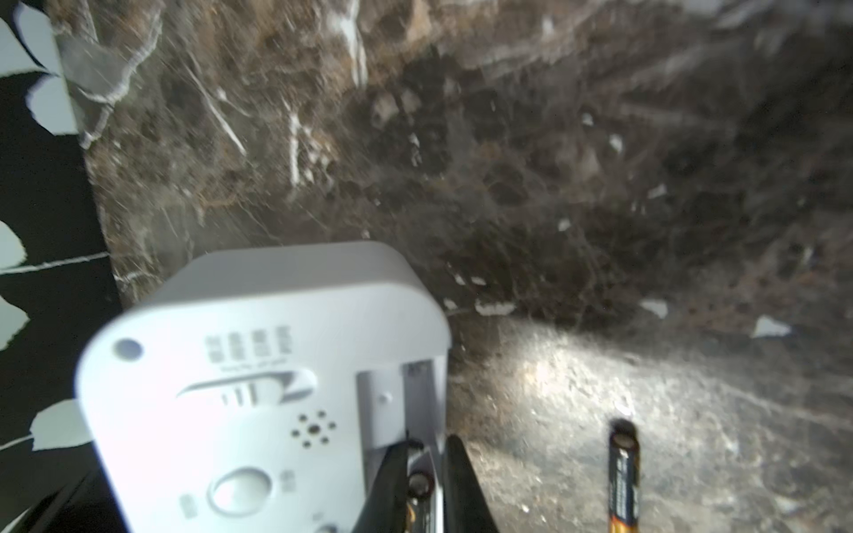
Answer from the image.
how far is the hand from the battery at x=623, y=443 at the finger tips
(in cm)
7.9
